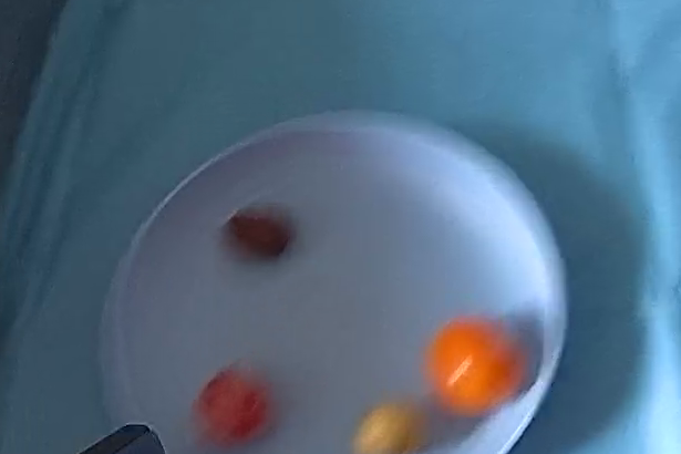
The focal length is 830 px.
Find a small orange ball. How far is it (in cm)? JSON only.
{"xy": [472, 358], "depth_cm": 32.8}
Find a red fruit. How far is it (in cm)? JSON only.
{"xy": [231, 408], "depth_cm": 32.7}
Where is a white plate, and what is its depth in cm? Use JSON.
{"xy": [416, 233], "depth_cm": 38.4}
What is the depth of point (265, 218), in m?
0.382
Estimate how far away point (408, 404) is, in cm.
34.3
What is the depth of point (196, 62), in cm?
46.0
